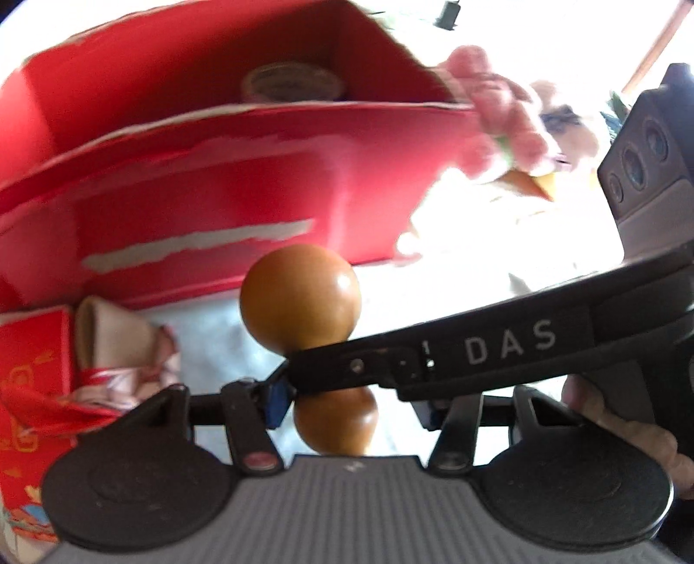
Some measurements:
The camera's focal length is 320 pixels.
Which is farther away in this picture, the red cardboard box seen at (243, 174) or the pale tabletop seen at (208, 330)?
=> The pale tabletop.
Which is farther away in this picture, point (290, 254) or the blurred pink plush toy seen at (499, 117)?
=> The blurred pink plush toy seen at (499, 117).
Which is farther away in this picture, point (566, 415) or point (449, 539)?
=> Point (566, 415).
Which is farther away in this picture, point (180, 225) or point (246, 247)?
=> Point (246, 247).
Which is farther away in this picture, point (488, 349) or point (544, 45)?
=> Point (544, 45).
Measure the straight-line distance from the red cardboard box seen at (243, 174) to the blurred pink plush toy seen at (499, 117). [millimeters]
=> 224 mm.
